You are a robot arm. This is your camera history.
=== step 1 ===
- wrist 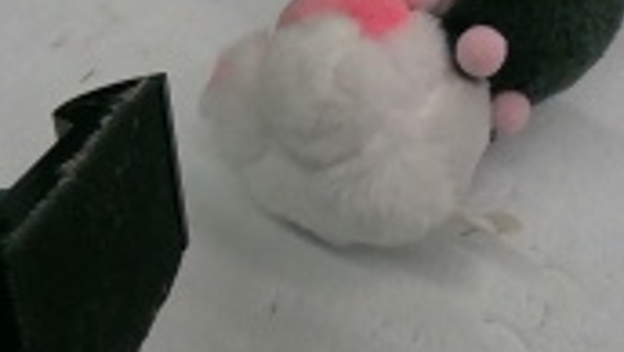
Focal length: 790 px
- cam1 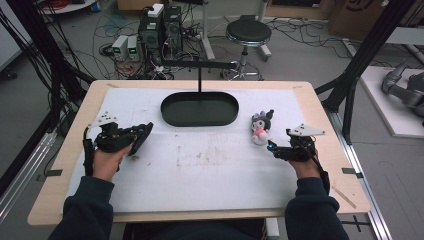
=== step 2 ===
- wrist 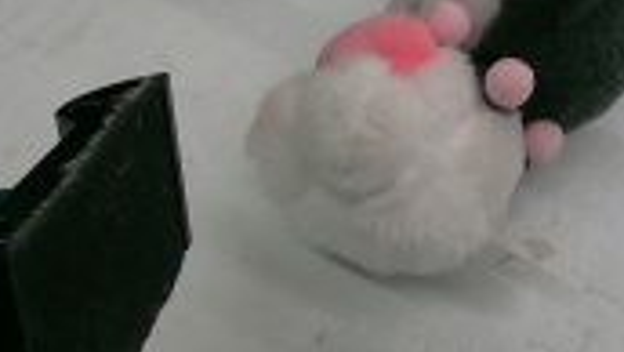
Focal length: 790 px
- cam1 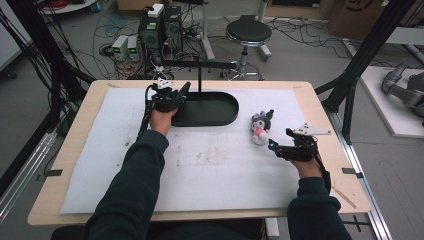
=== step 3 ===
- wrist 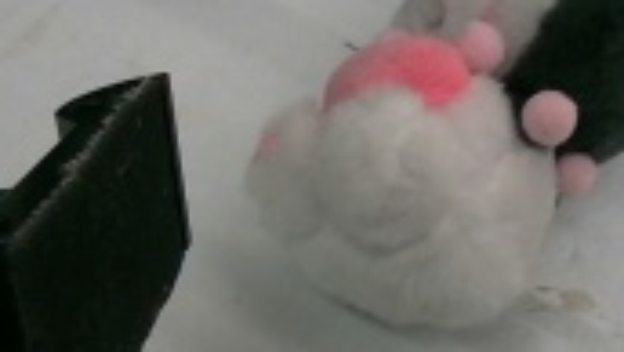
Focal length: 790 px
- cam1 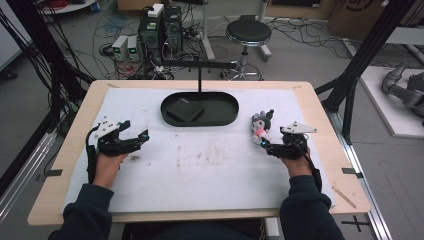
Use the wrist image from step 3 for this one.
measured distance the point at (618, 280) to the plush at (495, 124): 5.5 cm
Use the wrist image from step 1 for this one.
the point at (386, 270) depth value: 17.3 cm
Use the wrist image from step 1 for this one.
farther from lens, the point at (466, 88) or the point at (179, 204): the point at (466, 88)
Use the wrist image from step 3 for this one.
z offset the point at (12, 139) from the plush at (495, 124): 5.7 cm
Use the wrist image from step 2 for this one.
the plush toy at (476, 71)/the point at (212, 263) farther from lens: the point at (212, 263)
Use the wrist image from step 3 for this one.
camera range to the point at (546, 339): 16.0 cm
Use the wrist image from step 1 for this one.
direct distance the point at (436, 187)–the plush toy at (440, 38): 3.0 cm
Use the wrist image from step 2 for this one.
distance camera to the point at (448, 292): 17.7 cm
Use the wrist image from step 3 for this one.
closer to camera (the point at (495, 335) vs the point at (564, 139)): the point at (564, 139)
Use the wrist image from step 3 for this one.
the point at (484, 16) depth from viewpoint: 14.6 cm
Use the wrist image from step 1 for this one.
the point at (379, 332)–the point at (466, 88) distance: 5.3 cm
